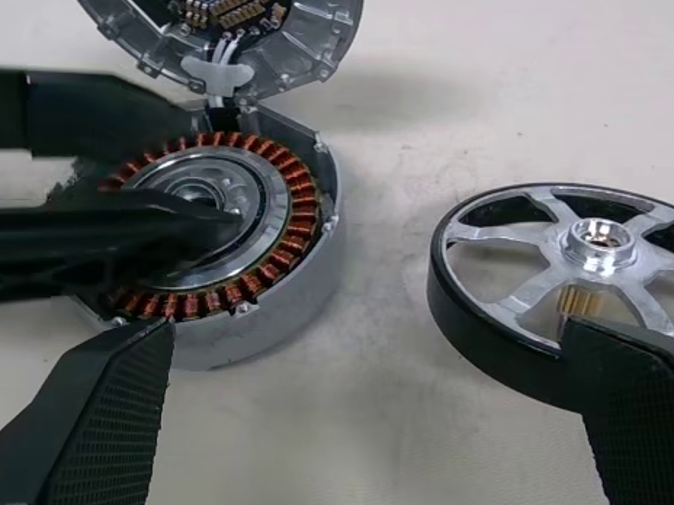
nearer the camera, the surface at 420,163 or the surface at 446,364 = surface at 446,364
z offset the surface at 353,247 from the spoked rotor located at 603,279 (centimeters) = 4.8
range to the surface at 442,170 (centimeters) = 21.5
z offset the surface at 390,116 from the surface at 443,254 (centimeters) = 7.9
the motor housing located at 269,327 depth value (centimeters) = 16.1
